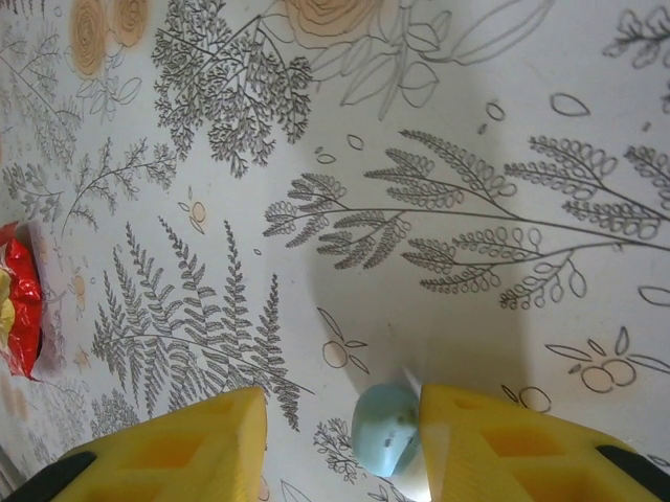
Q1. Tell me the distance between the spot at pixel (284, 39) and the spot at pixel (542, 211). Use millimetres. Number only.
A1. 84

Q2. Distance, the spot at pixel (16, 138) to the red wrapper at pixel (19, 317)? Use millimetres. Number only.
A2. 117

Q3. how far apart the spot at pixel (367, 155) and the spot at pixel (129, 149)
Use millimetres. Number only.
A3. 124

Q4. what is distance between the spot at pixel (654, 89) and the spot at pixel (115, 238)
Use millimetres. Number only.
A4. 203

